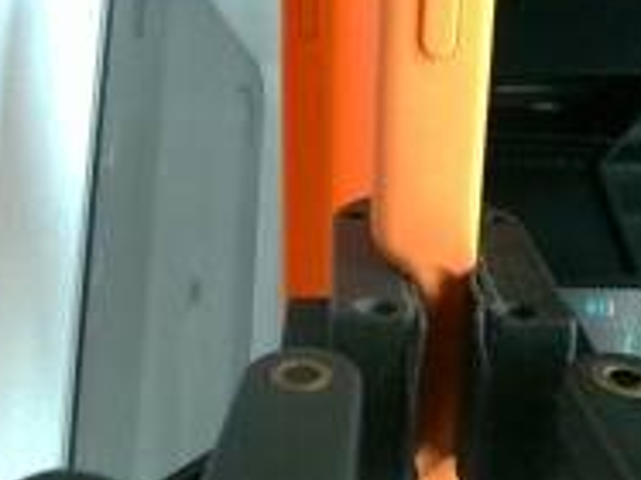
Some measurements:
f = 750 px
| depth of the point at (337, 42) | 11.4 cm |
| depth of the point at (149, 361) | 23.8 cm |
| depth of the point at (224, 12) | 30.4 cm |
